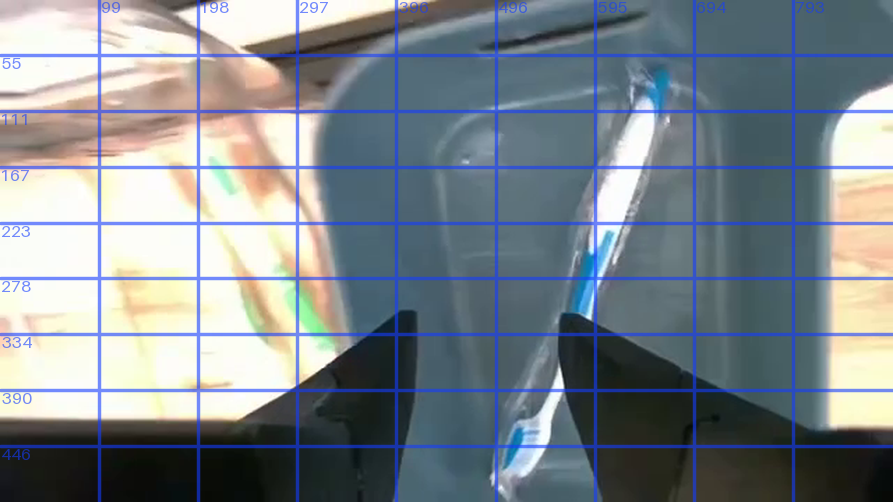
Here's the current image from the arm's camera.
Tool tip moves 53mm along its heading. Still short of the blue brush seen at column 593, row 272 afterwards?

Yes

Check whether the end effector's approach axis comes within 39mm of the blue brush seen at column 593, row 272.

No

